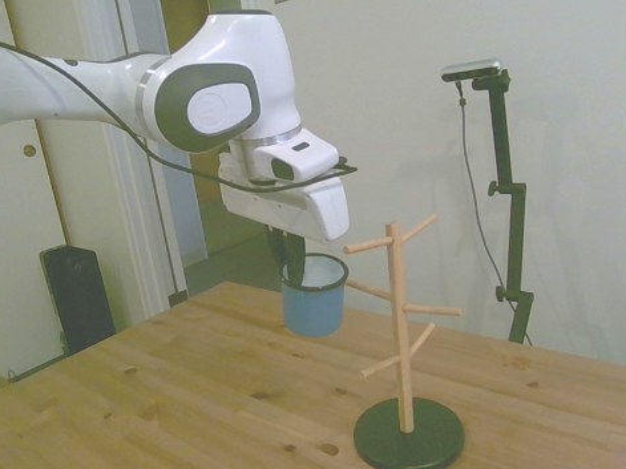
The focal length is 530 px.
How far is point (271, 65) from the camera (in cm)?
54.8
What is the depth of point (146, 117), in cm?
51.5
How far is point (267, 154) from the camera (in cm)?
57.4
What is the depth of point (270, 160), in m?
0.575
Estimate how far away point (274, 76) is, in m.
0.553
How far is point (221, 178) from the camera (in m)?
0.695
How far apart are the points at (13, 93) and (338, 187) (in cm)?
33.0
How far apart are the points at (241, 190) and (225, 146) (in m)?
0.061
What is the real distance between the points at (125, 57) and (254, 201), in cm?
22.1
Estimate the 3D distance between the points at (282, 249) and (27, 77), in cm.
34.0
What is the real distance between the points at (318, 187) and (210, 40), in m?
0.184
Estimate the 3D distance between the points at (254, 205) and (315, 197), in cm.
12.6
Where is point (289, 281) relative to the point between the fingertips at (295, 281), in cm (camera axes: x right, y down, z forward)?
-0.9, -0.1, -0.9
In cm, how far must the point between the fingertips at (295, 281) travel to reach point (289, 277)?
1.7
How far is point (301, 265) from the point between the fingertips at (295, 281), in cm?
3.0
